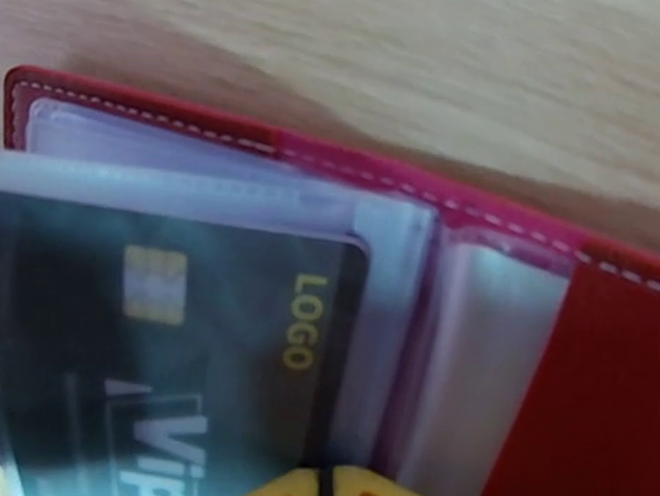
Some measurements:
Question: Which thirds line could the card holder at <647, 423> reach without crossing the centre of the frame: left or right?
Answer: right

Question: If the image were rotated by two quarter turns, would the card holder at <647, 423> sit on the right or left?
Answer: left

